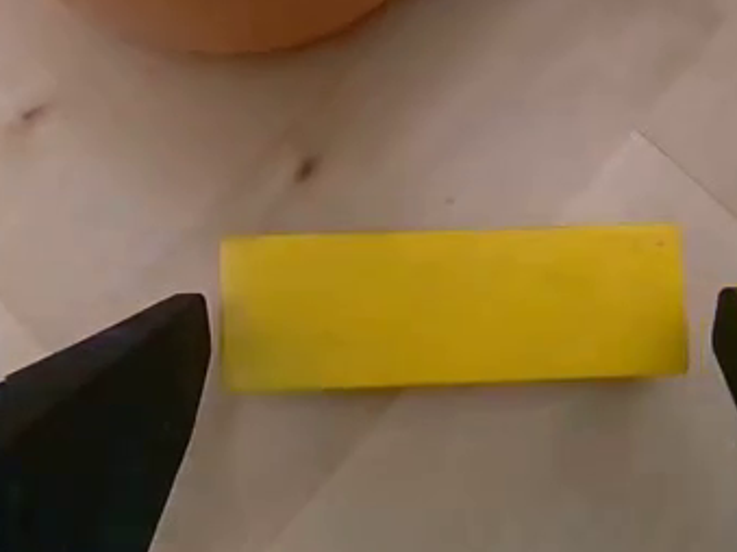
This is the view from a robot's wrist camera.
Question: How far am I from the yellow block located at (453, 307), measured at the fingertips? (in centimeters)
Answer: Approximately 0.4 centimeters.

